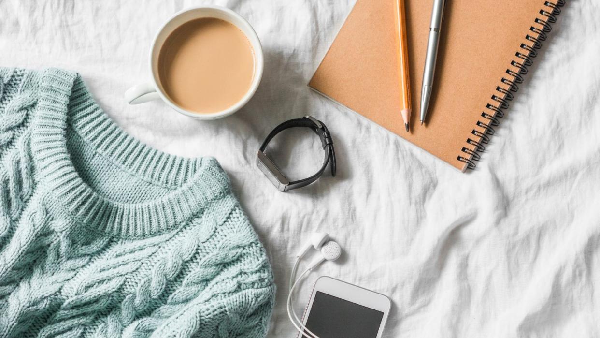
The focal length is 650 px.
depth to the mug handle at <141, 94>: 52.6 centimeters
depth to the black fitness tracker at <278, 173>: 55.4 centimeters
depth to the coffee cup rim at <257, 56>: 52.9 centimeters
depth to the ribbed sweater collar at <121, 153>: 54.4 centimeters
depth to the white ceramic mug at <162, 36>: 51.9 centimeters
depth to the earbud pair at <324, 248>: 55.7 centimeters
